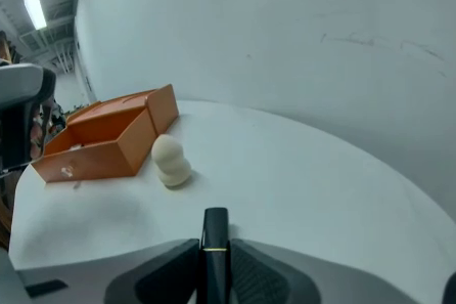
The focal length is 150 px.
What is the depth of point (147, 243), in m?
0.124
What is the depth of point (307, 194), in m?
0.147
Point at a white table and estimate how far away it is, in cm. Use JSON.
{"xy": [329, 206], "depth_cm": 13.1}
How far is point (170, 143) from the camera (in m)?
0.156
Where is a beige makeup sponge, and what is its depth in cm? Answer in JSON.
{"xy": [170, 161], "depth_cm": 15.7}
